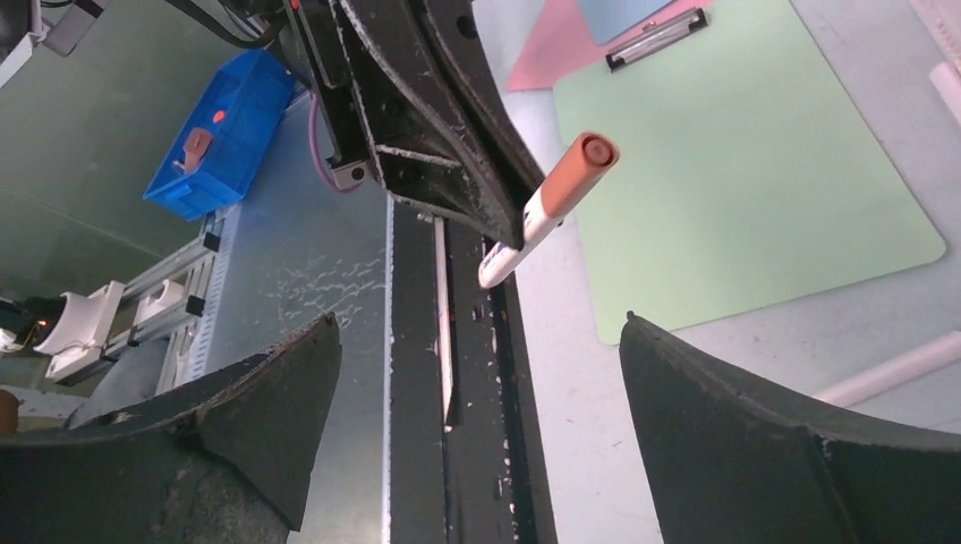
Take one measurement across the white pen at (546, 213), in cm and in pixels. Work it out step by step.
True size ≈ 1.2 cm
Opposite edges: (530, 199), (559, 225)
Size in the image = √((559 - 530)² + (225 - 199)²) = 39 px
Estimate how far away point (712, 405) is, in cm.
9.0
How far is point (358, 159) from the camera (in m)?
0.22
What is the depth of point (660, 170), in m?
0.42
